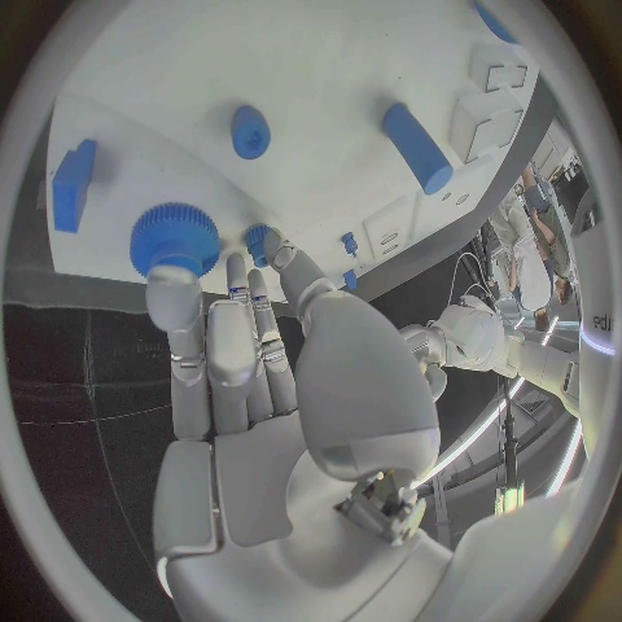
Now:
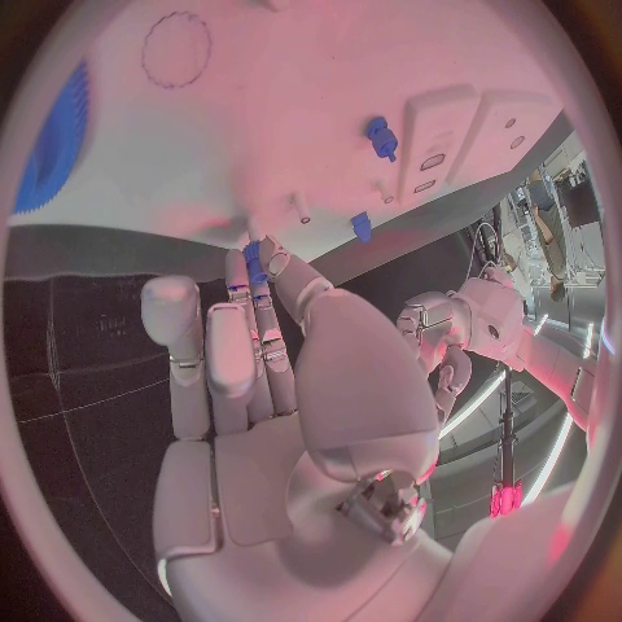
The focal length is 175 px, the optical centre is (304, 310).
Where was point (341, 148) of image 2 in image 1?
[328, 249]
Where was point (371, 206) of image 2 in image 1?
[354, 266]
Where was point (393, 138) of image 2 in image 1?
[355, 244]
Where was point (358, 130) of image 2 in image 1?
[336, 240]
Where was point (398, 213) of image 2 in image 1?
[378, 264]
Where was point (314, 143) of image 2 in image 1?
[313, 251]
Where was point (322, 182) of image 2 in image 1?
[319, 264]
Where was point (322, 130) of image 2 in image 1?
[317, 246]
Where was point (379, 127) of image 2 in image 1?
[348, 238]
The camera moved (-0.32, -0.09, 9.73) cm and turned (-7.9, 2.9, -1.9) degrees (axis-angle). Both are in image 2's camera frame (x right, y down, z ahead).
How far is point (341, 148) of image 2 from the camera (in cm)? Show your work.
Same point in image 1: (328, 249)
Lens distortion: too large to triangulate
Depth by eye: about 9.1 cm
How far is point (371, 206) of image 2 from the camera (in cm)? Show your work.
Same point in image 1: (354, 266)
Lens distortion: too large to triangulate
Depth by eye: about 17.3 cm
